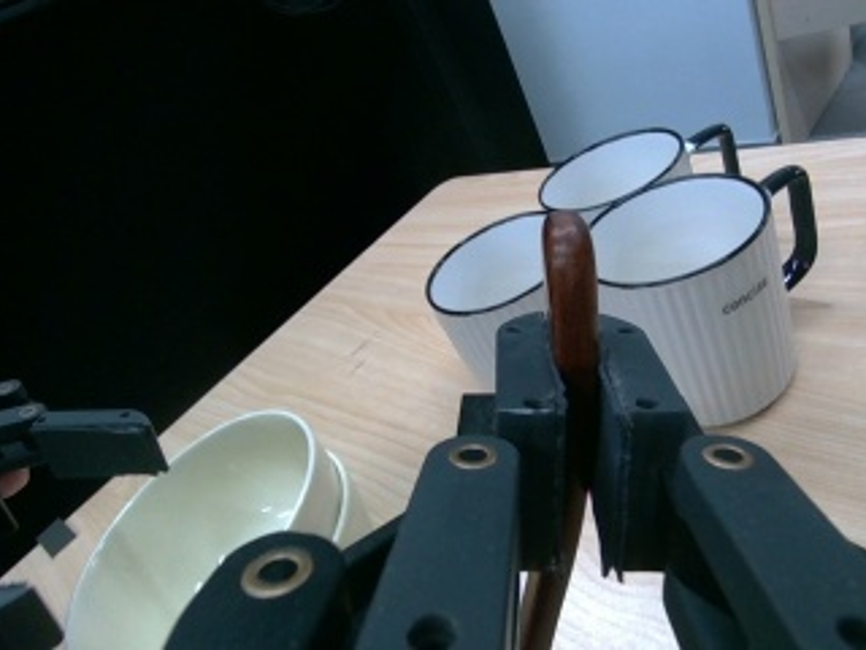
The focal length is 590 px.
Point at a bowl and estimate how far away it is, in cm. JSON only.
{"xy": [255, 480], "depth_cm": 30.2}
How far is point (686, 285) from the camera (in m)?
0.230
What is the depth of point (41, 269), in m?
1.088
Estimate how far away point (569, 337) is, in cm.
8.7
